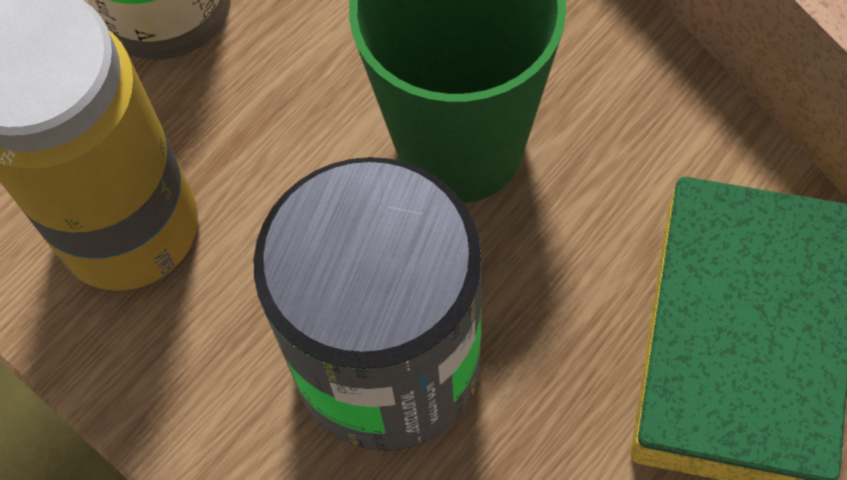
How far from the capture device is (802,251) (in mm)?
482

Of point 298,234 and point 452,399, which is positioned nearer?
point 298,234

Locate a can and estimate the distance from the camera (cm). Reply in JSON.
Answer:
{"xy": [375, 299], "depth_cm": 39.5}

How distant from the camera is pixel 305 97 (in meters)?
0.554

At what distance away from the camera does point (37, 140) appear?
40.2 centimetres

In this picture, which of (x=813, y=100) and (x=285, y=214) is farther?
(x=813, y=100)

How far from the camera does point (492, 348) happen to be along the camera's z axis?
1.651 ft

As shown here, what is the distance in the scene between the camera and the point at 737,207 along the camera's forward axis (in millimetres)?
491

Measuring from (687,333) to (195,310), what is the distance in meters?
0.198

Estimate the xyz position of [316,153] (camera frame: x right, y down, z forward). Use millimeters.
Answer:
(-46, -37, 542)

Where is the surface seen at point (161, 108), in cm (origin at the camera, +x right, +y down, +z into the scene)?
(-11.6, -5.8, 55.4)

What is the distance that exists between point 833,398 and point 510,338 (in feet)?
0.410

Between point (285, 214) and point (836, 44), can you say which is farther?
point (836, 44)

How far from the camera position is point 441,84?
0.540 m

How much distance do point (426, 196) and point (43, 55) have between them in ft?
0.436

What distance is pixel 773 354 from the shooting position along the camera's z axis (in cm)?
46.6

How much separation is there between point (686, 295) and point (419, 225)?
0.127 meters

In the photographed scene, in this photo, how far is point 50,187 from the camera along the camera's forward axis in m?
0.426
